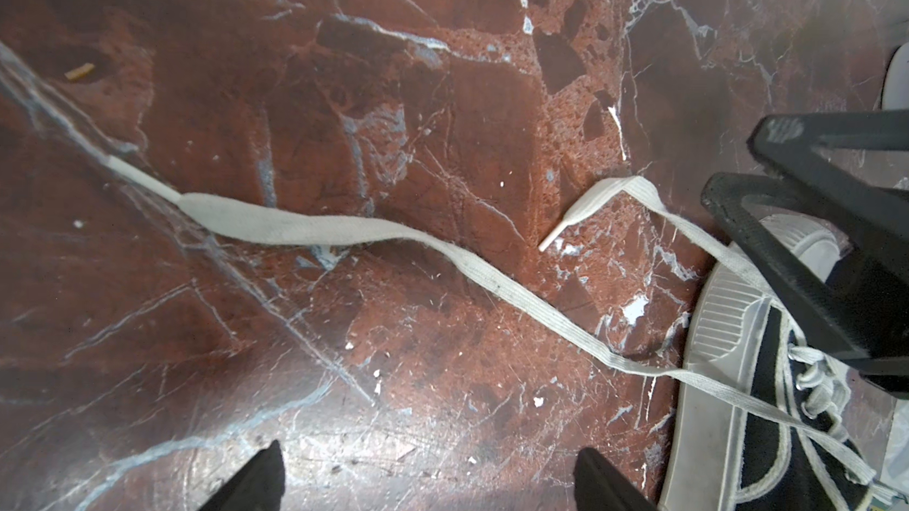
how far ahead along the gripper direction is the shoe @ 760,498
Approx. 54mm

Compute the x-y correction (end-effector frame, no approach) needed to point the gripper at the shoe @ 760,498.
Right 174mm / down 99mm

